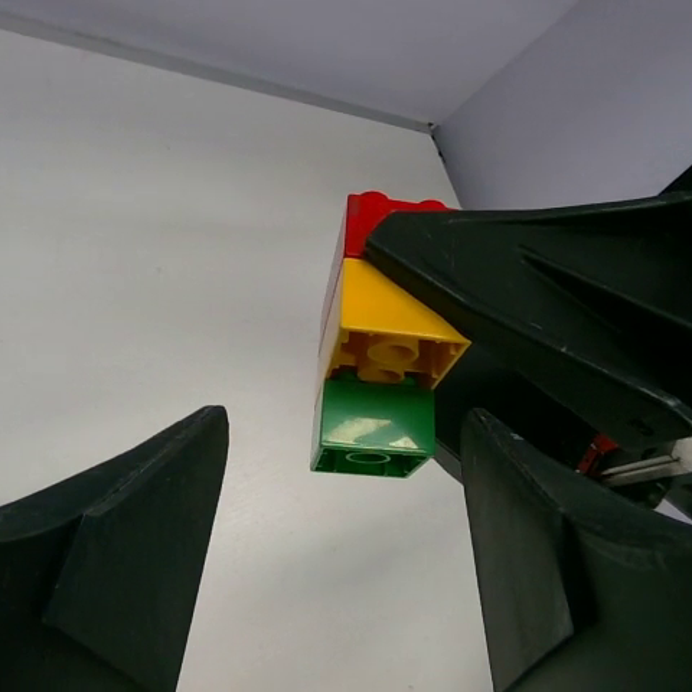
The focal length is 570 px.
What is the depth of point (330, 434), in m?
0.141
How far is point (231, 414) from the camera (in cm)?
45.0
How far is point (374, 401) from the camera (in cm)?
14.6
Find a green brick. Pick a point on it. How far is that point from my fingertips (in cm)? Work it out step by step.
Where the fingertips would meet: at (339, 419), depth: about 14.9 cm
Green brick: at (374, 428), depth: about 14.4 cm
Ahead = object depth - fingertip depth = 14.4 - 14.9 = -0.5 cm
Right of the fingertips: about 0.9 cm
Down from the fingertips: about 0.2 cm
Total distance = sqrt(ahead^2 + right^2 + down^2) = sqrt((-0.5)^2 + 0.9^2 + 0.2^2) = 1.0 cm
